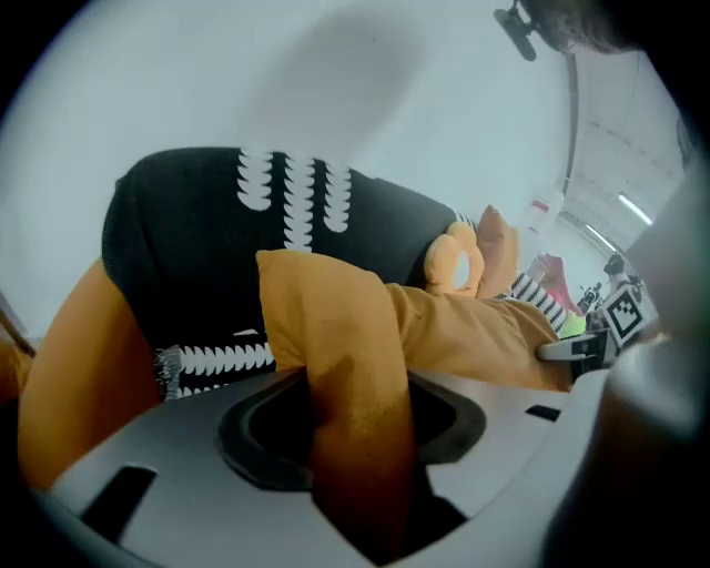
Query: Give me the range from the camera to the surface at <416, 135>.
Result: Depth: 30.3 centimeters.
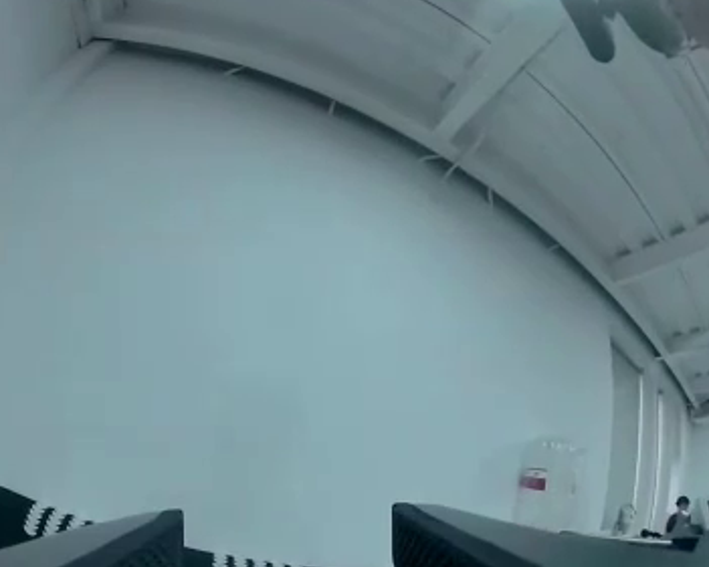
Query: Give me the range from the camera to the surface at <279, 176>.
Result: Depth: 134.7 centimeters.
